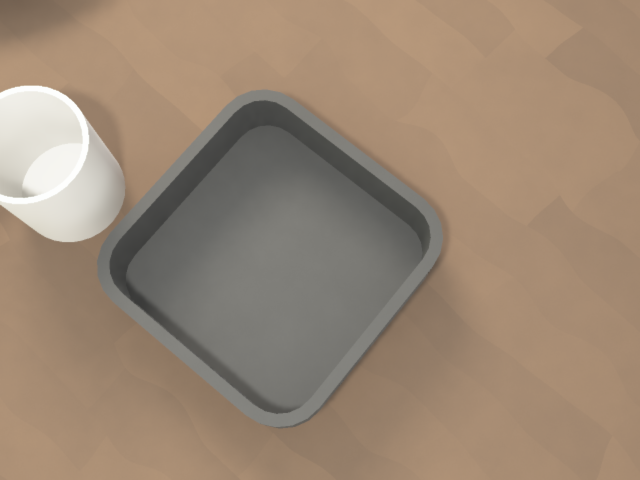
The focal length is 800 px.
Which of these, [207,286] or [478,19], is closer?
[207,286]

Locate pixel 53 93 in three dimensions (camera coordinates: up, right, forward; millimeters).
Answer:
(81, -147, 443)

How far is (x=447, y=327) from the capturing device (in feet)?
1.626

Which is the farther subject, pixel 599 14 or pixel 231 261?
pixel 599 14

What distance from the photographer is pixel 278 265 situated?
1.648 feet

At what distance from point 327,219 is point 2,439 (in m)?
0.237

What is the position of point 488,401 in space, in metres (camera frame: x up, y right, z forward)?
(-0.097, 0.102, 0.484)

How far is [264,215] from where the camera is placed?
0.510 metres

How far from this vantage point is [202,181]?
20.31 inches

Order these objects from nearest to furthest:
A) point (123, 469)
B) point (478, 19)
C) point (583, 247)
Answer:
point (123, 469) < point (583, 247) < point (478, 19)

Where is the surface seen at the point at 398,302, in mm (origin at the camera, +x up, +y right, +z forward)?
(-35, 45, 456)

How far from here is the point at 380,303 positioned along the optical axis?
49.6 cm

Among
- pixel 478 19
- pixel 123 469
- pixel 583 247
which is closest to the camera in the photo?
pixel 123 469

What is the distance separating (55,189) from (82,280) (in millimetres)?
91

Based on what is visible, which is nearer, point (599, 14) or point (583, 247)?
point (583, 247)

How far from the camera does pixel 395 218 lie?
1.672 feet

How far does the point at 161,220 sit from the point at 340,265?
115 mm

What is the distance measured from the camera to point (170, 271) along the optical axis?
1.645 ft

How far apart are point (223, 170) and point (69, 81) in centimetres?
12.3

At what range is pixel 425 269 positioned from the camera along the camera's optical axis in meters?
0.461

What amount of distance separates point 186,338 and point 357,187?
14.3cm

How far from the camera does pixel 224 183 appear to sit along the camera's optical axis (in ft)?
1.691

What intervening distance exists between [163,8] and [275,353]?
24.8 cm
